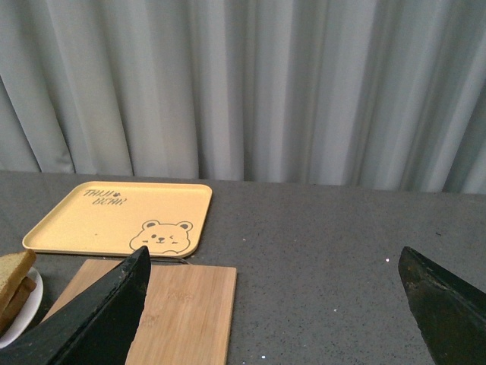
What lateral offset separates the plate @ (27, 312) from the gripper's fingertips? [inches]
Probably 11.3 in to the left.
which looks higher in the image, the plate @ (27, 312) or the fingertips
In the image, the fingertips appear higher than the plate @ (27, 312).
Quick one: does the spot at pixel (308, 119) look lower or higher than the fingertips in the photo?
The spot at pixel (308, 119) is higher in the photo.
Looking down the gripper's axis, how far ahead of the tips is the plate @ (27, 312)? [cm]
The plate @ (27, 312): 17.6 cm.
